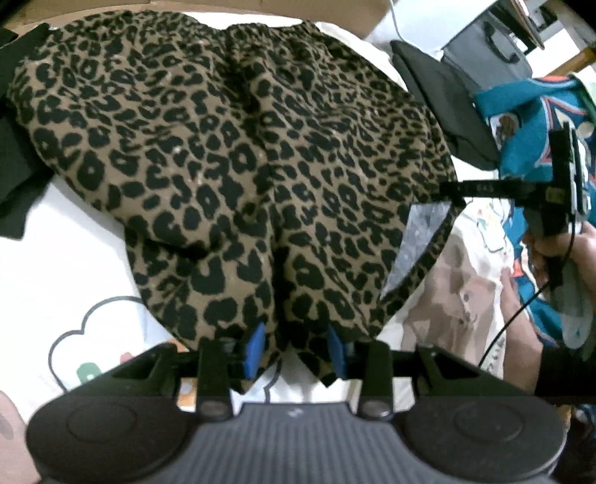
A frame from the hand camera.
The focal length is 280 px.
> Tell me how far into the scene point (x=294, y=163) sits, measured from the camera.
Somewhere near 23.2 centimeters.
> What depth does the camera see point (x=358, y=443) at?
I'd say 4.8 centimeters.
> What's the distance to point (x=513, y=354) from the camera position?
34.4 centimeters from the camera.
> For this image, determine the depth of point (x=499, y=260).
Point (x=499, y=260) sits about 39.4 centimeters away.
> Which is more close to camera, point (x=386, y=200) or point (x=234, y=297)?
Point (x=234, y=297) is nearer.
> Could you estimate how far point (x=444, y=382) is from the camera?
It's 6.7 centimeters away.
